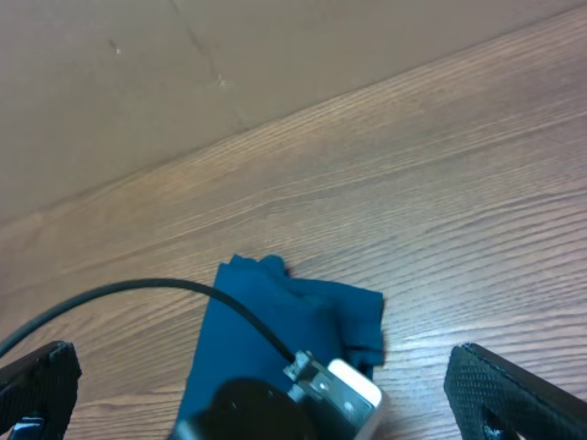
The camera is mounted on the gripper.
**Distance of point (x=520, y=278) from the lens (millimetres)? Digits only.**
426

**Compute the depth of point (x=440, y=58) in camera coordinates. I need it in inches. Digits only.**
23.5

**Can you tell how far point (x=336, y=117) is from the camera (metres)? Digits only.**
0.606

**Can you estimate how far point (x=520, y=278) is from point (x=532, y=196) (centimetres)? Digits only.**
9.9

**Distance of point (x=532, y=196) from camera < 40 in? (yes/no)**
Yes

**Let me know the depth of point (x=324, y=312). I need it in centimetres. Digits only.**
42.2

